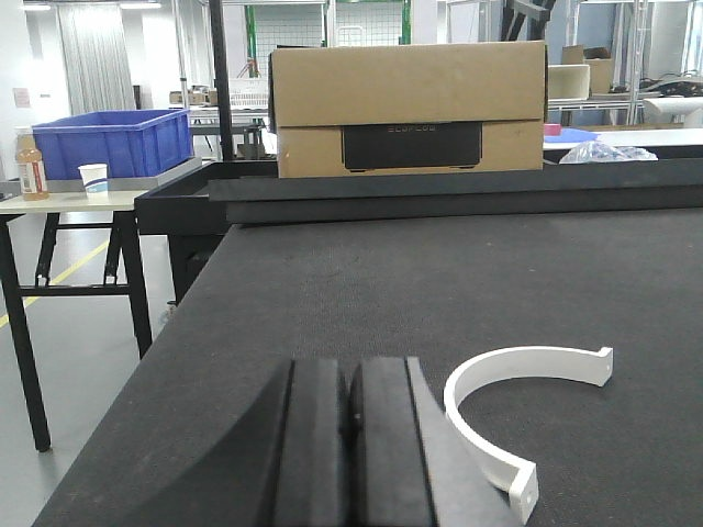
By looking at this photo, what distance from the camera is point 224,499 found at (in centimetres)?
7.0

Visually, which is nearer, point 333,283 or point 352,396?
point 352,396

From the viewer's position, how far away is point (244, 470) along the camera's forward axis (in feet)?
0.249

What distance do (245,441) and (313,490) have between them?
15 millimetres

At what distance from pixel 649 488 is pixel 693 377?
0.158 m

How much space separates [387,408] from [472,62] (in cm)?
97.4

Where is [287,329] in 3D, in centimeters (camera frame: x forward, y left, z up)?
(55.4, 5.0, -9.6)

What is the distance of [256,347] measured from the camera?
20.50 inches

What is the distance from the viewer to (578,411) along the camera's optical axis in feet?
1.343

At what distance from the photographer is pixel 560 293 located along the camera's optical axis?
62.0 cm

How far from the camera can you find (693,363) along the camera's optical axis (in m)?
0.459

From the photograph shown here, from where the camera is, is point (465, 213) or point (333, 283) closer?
point (333, 283)

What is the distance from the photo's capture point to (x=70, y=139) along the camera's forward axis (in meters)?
1.563

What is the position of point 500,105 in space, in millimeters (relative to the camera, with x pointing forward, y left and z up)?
(985, -298, 236)

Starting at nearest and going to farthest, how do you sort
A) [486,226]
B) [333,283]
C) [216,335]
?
[216,335]
[333,283]
[486,226]

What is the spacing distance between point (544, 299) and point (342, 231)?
37.0 centimetres

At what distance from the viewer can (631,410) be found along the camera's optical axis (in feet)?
1.327
